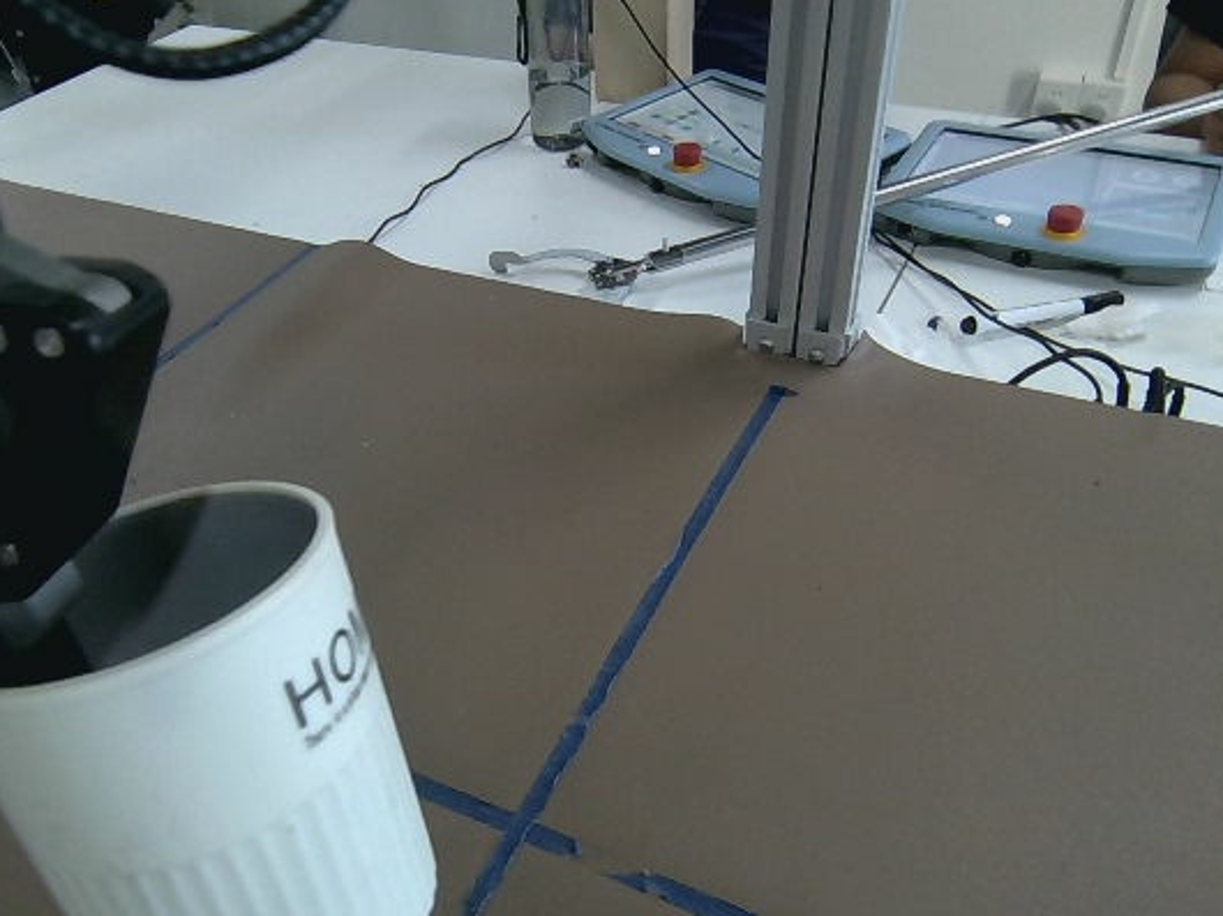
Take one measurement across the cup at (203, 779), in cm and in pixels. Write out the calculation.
True span ~ 8.1 cm
Opposite edges: (42, 876), (380, 673)
Span in pixels = sqrt((380 - 42)**2 + (876 - 673)**2) = 394 px
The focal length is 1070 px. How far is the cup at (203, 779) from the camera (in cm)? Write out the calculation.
Depth = focal length * true span / span in pixels = 1070 * 8.1 / 394 = 22.0 cm
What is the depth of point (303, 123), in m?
1.319
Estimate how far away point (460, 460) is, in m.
0.631
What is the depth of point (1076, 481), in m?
0.583
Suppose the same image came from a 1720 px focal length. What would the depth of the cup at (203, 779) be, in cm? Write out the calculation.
Depth = focal length * true span / span in pixels = 1720 * 8.1 / 394 = 35.4 cm
